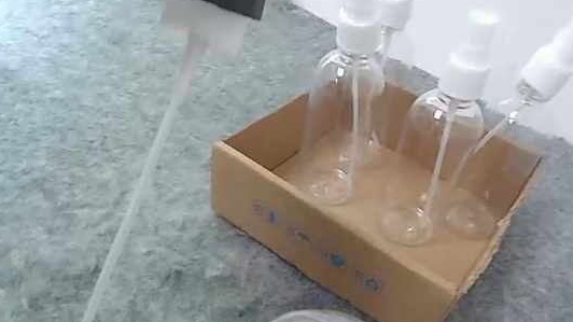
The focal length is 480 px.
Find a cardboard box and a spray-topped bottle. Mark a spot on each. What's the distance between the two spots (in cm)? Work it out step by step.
Cardboard box: pixel (409, 287), depth ~ 24.0 cm
Spray-topped bottle: pixel (347, 88), depth ~ 27.8 cm
Difference across the image ~ 11.4 cm
Depth difference = 27.8 - 24.0 = 3.8 cm
Total distance = sqrt(difference across the image**2 + depth difference**2) = sqrt(11.4**2 + 3.8**2) = 12.0 cm
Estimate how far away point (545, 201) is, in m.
0.389
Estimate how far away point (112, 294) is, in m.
0.257
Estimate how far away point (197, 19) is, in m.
0.126
